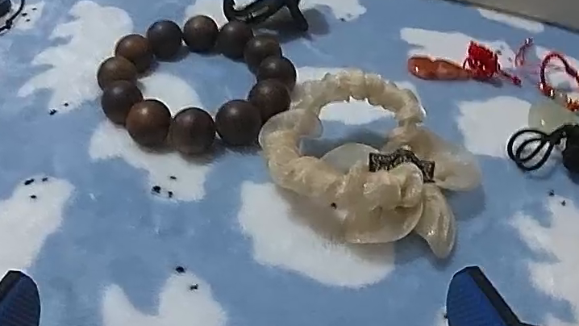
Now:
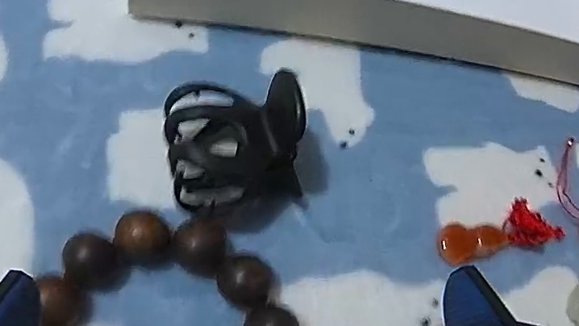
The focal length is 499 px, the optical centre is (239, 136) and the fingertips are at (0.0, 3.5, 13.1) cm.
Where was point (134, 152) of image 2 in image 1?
[203, 8]
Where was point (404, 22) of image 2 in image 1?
out of view
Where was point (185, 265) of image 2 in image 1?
[226, 53]
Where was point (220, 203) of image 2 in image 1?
[252, 16]
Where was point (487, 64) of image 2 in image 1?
out of view
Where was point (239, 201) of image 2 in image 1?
[265, 19]
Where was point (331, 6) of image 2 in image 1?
out of view
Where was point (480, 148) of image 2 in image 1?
[447, 33]
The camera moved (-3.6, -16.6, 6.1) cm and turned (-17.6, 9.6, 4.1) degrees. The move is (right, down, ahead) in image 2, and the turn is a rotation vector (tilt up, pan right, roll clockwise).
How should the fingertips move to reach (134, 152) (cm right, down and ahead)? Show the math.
In image 1: (203, 8)
Lens distortion: small
With the camera's turn undone = (203, 8) rotated by (17.6, -9.6, -4.1) degrees = (88, -176)
Disparity in y = -176 - 152 = -328 px
Pixels from centre = -176 - 136 = -312 px
Depth = (focal length * move down - pixels from centre * move ahead) / disparity = (499 * (-16.6) - (-312) * 6.1) / (-328) = (-8283.4 - (-1903.2)) / (-328) = -6380.2 / (-328) = 19.5 cm
Right of the camera = (x - centre x) * depth / focal length = (134 - 239) * 19.5 / 499 = -4.1 cm
Down from the camera = (y - centre y) * depth / focal length = (152 - 136) * 19.5 / 499 = 0.6 cm
From the fingertips = (right, down, depth) - fingertips = (-4.1, 0.6, 19.5) - (0.0, 3.5, 13.1) = (-4.1, -2.9, 6.4) cm
Would closing now pinch that exact spot? no
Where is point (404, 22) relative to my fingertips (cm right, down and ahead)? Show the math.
In image 1: out of view, so can't triangulate
Estimated depth ≈ 21.4 cm
Right of the camera ≈ 7.5 cm
Down from the camera ≈ -5.2 cm
From the fingertips = (right, down, depth) - fingertips = (7.5, -5.2, 21.4) - (0.0, 3.5, 13.1) = (7.5, -8.7, 8.3) cm
Would closing now pinch that exact spot? no
